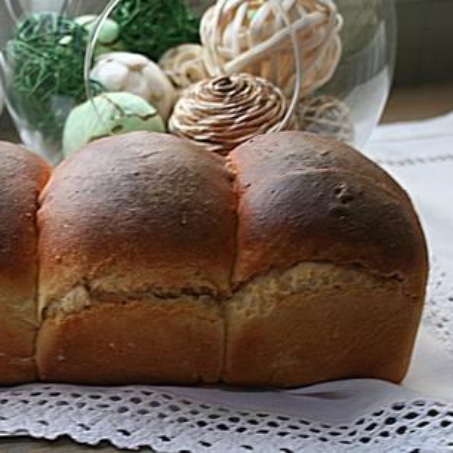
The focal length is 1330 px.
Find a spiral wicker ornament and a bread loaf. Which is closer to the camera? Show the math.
Spiral wicker ornament: at (228, 111), depth ≈ 71.9 cm
Bread loaf: at (151, 265), depth ≈ 58.9 cm
Comparison: 58.9 < 71.9
Closer to the camera: bread loaf
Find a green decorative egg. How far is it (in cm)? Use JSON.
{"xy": [108, 119], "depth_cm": 75.1}
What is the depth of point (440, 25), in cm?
102.7
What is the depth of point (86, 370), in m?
0.606
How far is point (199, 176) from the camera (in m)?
0.606
